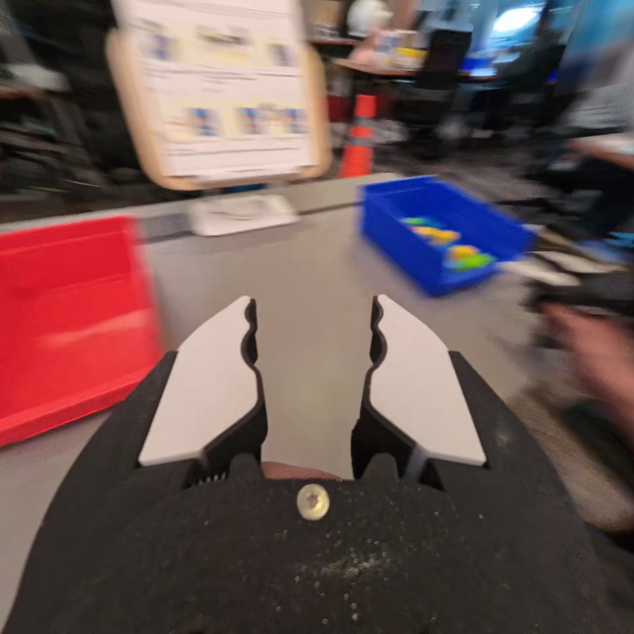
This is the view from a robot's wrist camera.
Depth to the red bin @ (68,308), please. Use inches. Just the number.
16.8
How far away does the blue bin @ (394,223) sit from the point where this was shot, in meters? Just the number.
0.513
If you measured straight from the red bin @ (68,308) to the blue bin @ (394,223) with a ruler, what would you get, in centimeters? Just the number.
57.9
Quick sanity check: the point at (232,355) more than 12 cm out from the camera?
No
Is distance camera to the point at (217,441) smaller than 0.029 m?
No
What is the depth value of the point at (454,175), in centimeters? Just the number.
282.9
